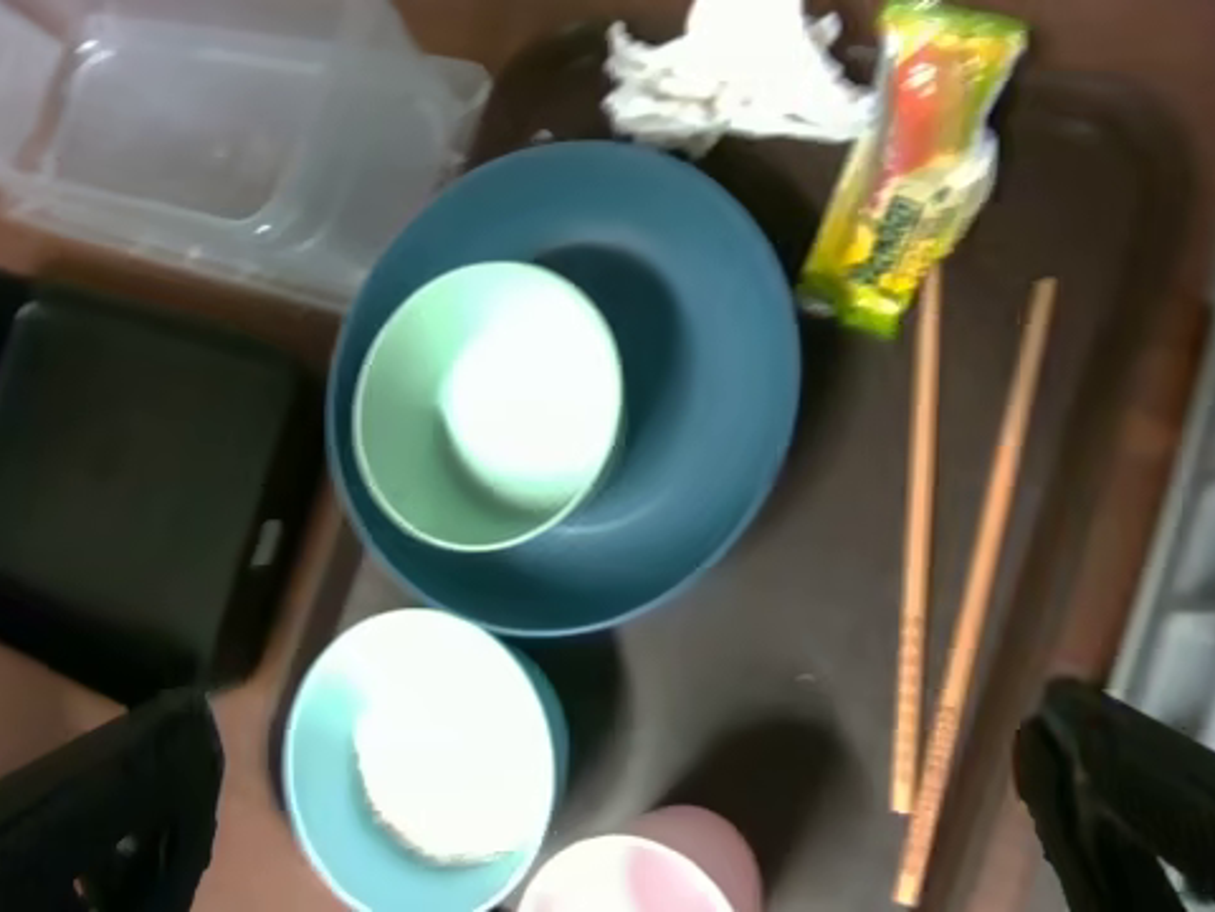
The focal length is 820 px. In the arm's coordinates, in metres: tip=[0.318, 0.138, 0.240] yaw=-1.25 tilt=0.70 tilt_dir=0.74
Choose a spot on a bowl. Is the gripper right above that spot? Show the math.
Bowl: pixel (489, 383)
Where the gripper would land: (810, 660)
Error right in the image ≈ -0.139 m
Error up in the image ≈ 0.122 m
Image right, in the arm's axes = (cos(yaw), sin(yaw)) = (cos(-1.25), sin(-1.25)) = (0.315, -0.949)
Image up, in the arm's axes = (-sin(yaw), cos(yaw)) = (0.949, 0.315)
Move = error right × image right + error up × image up = -0.139 × (0.315, -0.949) + 0.122 × (0.949, 0.315) = (0.072, 0.170) m
New position = tip + move = (0.318, 0.138) + (0.072, 0.170) = (0.390, 0.308) m
Length of the move = √(0.072² + 0.170²) = 0.185 m
Lined up (within 0.02 m)? 0.185 ≥ 0.02, so no
